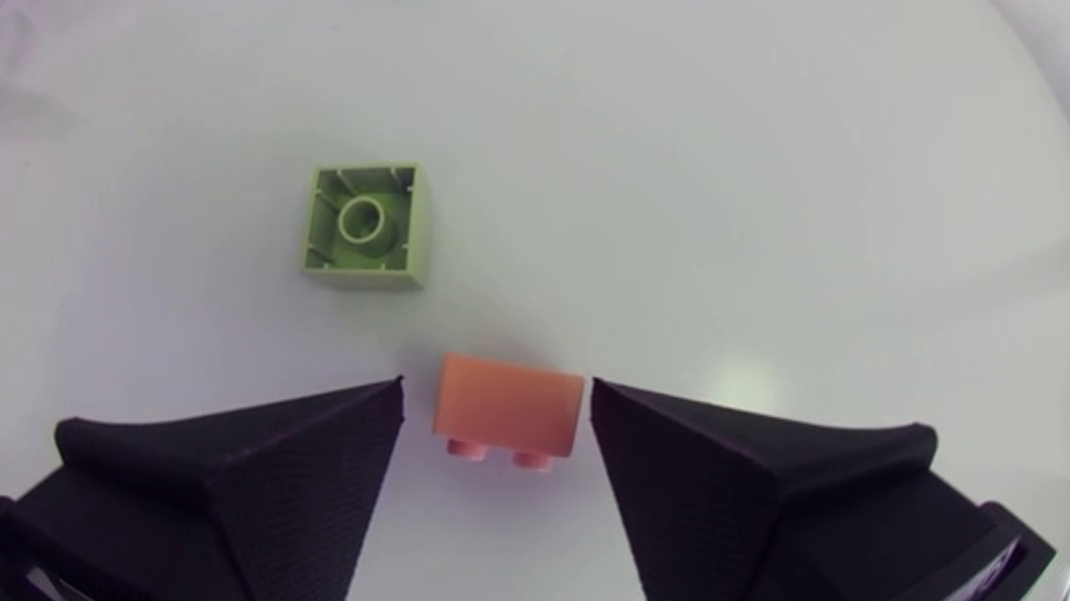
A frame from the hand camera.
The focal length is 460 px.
Measured from the camera, the orange brick at 510,412 is 4 inches away.
